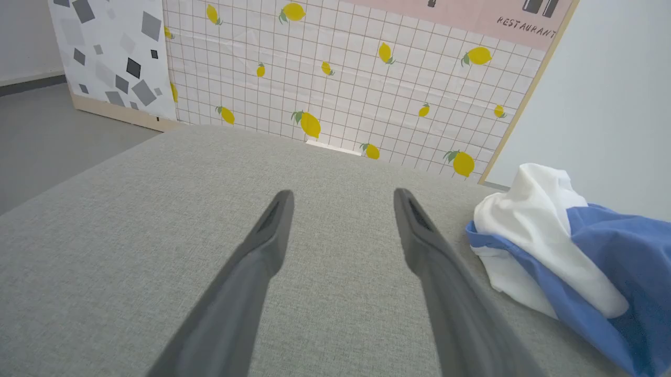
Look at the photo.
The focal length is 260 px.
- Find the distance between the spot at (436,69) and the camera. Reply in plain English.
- I'd estimate 80.8cm.
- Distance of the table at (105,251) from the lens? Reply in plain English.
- Close to 21.8cm.
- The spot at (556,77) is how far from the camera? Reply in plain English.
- The spot at (556,77) sits about 87.9cm away.
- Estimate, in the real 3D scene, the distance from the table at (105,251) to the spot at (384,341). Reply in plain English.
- I get 24.8cm.
